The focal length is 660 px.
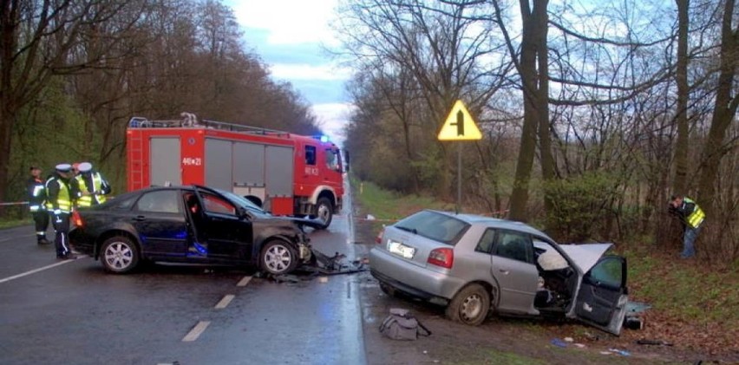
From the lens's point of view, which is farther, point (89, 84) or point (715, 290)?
point (89, 84)

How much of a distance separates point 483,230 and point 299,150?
12.3 m

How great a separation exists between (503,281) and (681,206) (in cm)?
604

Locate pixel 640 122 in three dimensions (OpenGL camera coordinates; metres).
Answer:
(5.97, 1.32, -14.57)

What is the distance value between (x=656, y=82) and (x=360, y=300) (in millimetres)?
8574

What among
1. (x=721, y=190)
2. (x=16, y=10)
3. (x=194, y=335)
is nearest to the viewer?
(x=194, y=335)

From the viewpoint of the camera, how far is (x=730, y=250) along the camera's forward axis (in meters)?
12.1

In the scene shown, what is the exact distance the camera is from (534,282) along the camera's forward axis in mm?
9055

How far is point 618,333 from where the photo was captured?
9.20m

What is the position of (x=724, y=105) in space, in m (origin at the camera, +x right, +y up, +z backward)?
(7.08, 1.54, -13.18)

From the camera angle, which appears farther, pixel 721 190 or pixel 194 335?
pixel 721 190

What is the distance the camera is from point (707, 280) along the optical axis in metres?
11.3

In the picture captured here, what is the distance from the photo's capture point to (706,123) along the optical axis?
45.9 ft

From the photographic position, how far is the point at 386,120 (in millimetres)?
52500

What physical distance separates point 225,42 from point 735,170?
43254mm

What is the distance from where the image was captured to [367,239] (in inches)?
703

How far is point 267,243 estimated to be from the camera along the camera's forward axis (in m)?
11.0

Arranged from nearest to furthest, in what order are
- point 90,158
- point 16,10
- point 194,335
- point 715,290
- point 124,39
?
point 194,335
point 715,290
point 16,10
point 124,39
point 90,158

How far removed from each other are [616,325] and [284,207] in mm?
12437

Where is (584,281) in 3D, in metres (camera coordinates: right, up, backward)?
(3.03, -1.40, -9.34)

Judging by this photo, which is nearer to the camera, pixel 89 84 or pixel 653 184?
pixel 653 184

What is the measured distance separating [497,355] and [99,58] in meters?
24.0

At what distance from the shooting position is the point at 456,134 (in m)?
11.9
